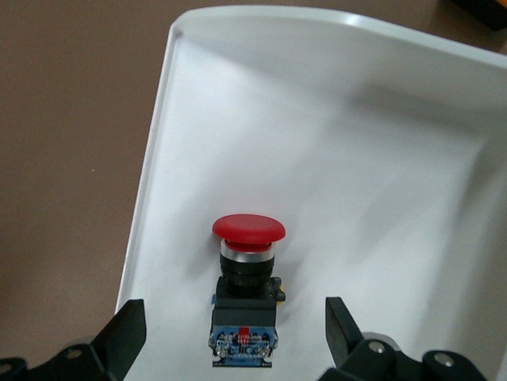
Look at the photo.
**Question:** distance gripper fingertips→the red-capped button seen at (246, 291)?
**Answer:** 13 mm.

